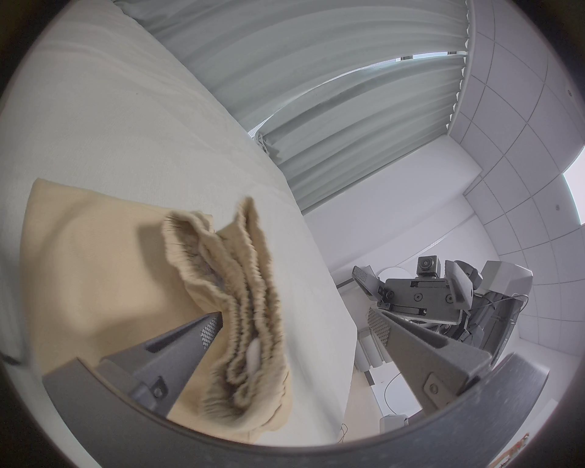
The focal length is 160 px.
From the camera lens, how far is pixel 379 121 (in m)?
1.197

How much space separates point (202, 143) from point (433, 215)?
118.01 inches

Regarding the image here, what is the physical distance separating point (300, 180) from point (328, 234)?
879 mm

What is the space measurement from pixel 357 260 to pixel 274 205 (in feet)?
6.449

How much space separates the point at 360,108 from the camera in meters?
1.027

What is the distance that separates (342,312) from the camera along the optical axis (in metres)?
0.759

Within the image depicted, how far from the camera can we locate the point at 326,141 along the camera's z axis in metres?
1.295

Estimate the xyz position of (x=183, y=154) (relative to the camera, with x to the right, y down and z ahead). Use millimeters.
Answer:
(-205, -150, 240)

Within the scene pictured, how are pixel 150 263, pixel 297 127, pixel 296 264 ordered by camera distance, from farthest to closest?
pixel 297 127
pixel 296 264
pixel 150 263

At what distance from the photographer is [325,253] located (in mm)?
2181

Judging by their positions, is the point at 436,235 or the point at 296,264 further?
the point at 436,235

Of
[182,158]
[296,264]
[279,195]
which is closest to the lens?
[182,158]

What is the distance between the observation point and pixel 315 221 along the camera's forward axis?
2173 mm

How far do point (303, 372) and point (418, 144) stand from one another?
9.050ft

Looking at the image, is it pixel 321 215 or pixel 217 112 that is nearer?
pixel 217 112

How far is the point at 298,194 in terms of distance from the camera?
5.919 feet

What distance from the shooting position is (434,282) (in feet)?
0.484

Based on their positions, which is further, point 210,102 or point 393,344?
point 210,102

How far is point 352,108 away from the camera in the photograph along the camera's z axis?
1.017m

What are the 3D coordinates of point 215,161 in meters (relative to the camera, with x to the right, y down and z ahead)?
(-0.191, -0.181, 0.347)

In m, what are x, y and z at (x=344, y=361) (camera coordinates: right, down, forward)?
(0.178, 0.435, 0.435)

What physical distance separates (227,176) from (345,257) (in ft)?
6.753

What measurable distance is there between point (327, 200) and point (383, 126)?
3.735 feet
